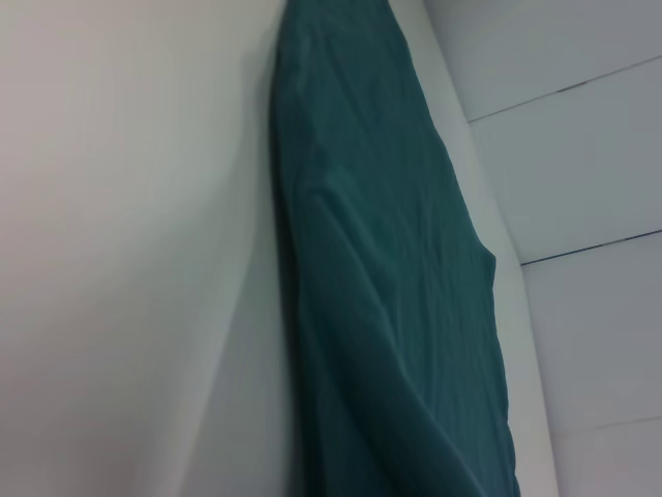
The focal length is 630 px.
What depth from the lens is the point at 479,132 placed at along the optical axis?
109.3 cm

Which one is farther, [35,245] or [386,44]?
[386,44]

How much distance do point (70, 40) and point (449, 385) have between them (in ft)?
1.320

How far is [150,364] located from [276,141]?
159 mm

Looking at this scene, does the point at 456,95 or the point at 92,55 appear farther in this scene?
the point at 456,95

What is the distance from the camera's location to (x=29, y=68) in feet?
0.573

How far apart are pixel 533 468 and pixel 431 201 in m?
0.389

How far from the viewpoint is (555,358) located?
1.142 metres

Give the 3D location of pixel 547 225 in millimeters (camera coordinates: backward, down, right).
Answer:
(-1224, -52, 432)

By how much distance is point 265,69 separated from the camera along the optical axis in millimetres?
330

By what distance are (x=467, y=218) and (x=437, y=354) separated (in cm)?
32.4

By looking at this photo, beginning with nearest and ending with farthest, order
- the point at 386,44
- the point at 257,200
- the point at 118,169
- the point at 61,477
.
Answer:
the point at 61,477 < the point at 118,169 < the point at 257,200 < the point at 386,44

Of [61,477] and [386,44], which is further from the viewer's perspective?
[386,44]

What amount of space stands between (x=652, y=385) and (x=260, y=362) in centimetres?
97.3

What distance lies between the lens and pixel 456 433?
0.489 m

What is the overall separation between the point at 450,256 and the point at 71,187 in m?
0.515

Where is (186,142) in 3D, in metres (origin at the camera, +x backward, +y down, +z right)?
(-0.240, -0.042, -0.052)

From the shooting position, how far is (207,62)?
0.272 meters

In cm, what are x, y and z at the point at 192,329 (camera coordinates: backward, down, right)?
(-21.4, 2.6, -4.4)

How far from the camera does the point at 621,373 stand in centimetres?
106.7

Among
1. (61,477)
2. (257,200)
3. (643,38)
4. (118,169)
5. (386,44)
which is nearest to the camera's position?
(61,477)

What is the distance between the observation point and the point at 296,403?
0.268m

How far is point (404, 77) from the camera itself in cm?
64.1
